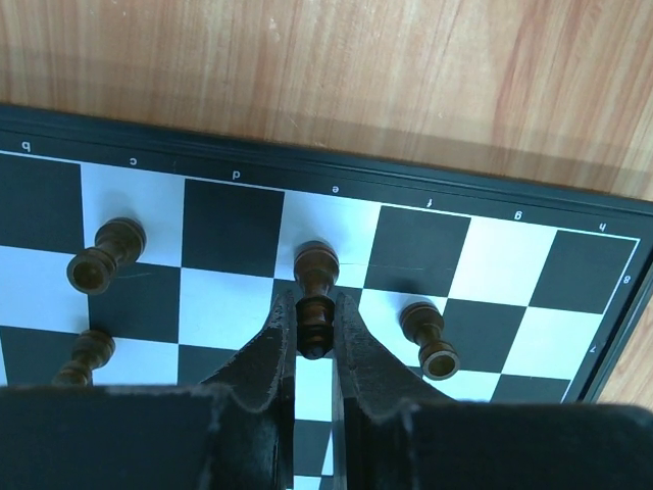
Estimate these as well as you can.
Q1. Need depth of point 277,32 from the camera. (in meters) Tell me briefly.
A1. Approximately 0.157 m.

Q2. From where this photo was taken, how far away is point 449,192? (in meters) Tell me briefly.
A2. Estimated at 0.164 m.

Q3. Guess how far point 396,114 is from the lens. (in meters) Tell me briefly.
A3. 0.171 m, roughly.

